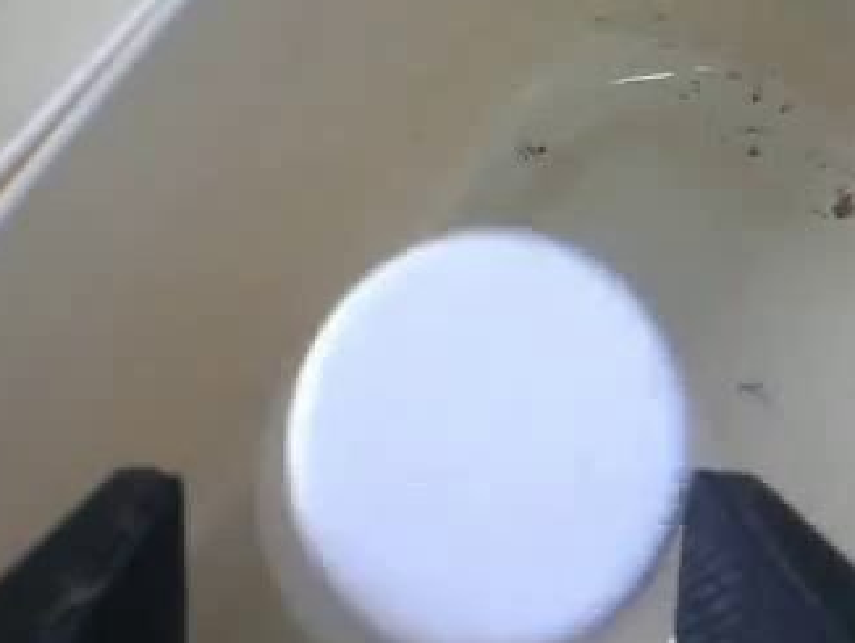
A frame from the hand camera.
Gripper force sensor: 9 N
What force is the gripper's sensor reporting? The gripper's force sensor is reporting 9 N.
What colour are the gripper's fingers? Black or very dark
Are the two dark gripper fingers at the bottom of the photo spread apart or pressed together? Spread apart
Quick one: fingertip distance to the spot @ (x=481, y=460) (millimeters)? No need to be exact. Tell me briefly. The spot @ (x=481, y=460) lies roughly 10 millimeters from the fingertips.
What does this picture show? A round white object, seen close up between two dark gripper fingers, with a dull beige-grey surface behind it that has small dark specks on it.
